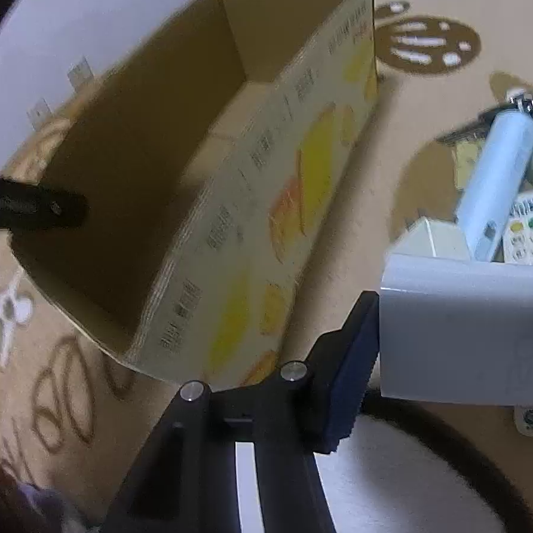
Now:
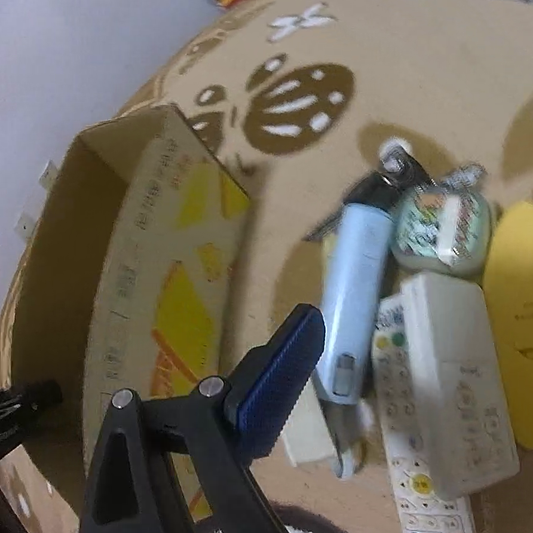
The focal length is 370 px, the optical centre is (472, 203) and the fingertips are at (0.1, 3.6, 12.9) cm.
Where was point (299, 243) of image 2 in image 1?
[431, 141]
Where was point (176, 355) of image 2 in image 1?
[302, 193]
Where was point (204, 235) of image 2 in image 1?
[353, 100]
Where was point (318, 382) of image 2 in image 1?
[465, 240]
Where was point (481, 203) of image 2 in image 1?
out of view
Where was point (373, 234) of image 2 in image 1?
[528, 137]
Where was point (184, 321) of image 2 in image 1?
[318, 164]
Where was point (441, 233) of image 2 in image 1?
out of view
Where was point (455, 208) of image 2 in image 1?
out of view
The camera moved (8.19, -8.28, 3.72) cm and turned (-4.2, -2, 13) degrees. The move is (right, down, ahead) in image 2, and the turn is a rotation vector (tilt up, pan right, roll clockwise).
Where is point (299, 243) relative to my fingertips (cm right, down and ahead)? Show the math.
Same point in image 1: (431, 141)
Lens distortion: too large to triangulate
Estimated depth: about 22.3 cm
Right of the camera: about -11.4 cm
Down from the camera: about 2.6 cm
Offset = (right, down, depth) - fingertips = (-11.4, 2.6, 22.3) - (0.1, 3.6, 12.9) = (-11.5, -1.0, 9.4) cm
Between the fingers? no
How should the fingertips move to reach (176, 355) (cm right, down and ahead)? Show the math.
Same point in image 1: (302, 193)
Lens distortion: too large to triangulate
Estimated depth: about 14.2 cm
Right of the camera: about -16.4 cm
Down from the camera: about 8.4 cm
Offset = (right, down, depth) - fingertips = (-16.4, 8.4, 14.2) - (0.1, 3.6, 12.9) = (-16.5, 4.8, 1.3) cm
Between the fingers? no
